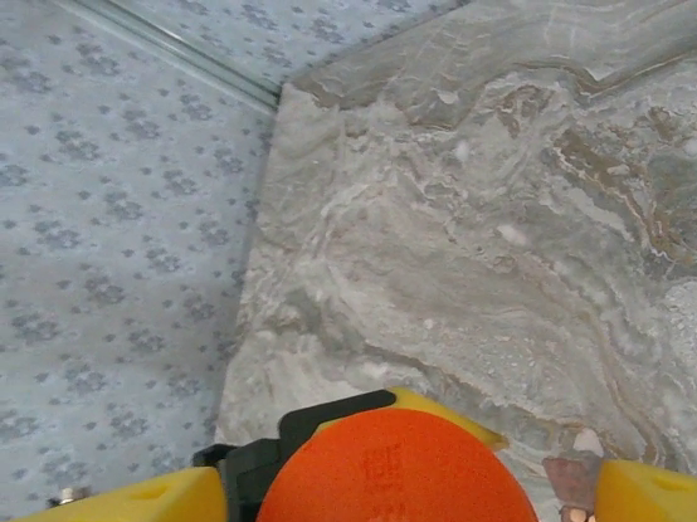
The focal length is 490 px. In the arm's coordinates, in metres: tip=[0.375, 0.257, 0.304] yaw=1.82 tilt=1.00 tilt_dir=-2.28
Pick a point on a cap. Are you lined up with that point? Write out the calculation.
Cap: pixel (396, 516)
Spot straight below the gripper: (409, 488)
Gap right in the image ≈ 0.008 m, ignoring height (the point only appears left of the landing spot because of the viewpoint)
Gap up in the image ≈ -0.003 m
Image right, in the arm's axes = (cos(yaw), sin(yaw)) = (cos(1.82), sin(1.82)) = (-0.247, 0.969)
Image up, in the arm's axes = (-sin(yaw), cos(yaw)) = (-0.969, -0.247)
Move = gap right × image right + gap up × image up = 0.008 × (-0.247, 0.969) + (-0.003) × (-0.969, -0.247) = (0.001, 0.008) m
New position = tip + move = (0.375, 0.257) + (0.001, 0.008) = (0.376, 0.265) m
Distance to move = √(0.001² + 0.008²) = 0.008 m
Lined up (within 0.02 m)? 0.008 < 0.02, so yes
